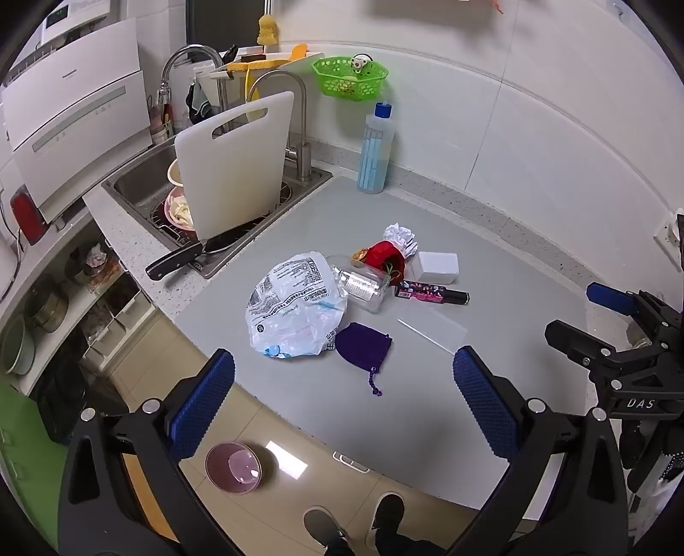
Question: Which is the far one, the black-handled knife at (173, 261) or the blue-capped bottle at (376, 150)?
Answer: the blue-capped bottle

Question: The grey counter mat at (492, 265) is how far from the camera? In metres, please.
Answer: 0.478 metres

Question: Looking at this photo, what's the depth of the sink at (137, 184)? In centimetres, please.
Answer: 72.5 centimetres

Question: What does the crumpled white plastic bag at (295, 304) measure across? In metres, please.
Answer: 0.140 metres

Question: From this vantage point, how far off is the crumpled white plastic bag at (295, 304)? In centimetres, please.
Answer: 33.2 centimetres

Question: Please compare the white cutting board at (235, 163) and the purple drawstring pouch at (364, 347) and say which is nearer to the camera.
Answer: the purple drawstring pouch

